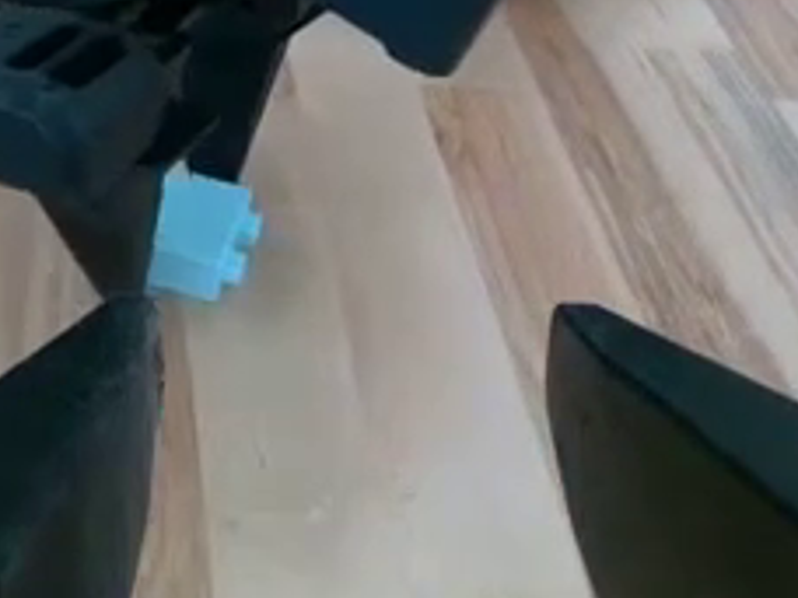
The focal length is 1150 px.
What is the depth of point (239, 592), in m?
0.254
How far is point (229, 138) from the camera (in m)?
0.318
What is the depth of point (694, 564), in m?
0.078
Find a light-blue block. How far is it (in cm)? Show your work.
Position in the image: (204, 222)
Edges: (194, 299), (217, 182)
Apparent size = √((217 − 194)² + (299 − 182)²) = 119 px
Real size ≈ 3.3 cm
Depth = focal length × real size / apparent size = 1150 × 3.3 / 119 = 31.9 cm
